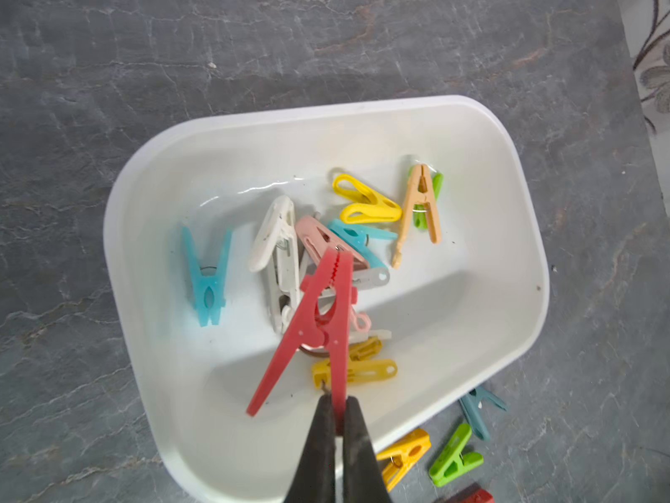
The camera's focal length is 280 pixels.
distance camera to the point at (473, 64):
283 mm
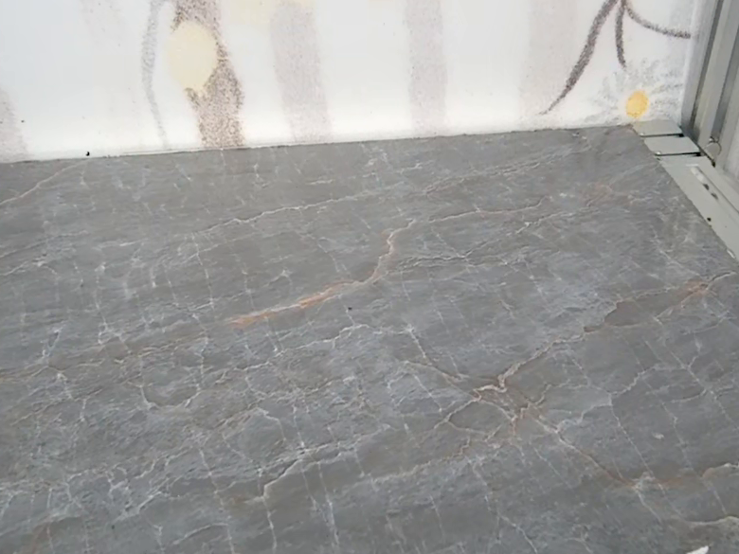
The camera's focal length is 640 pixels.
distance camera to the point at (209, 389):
286 mm
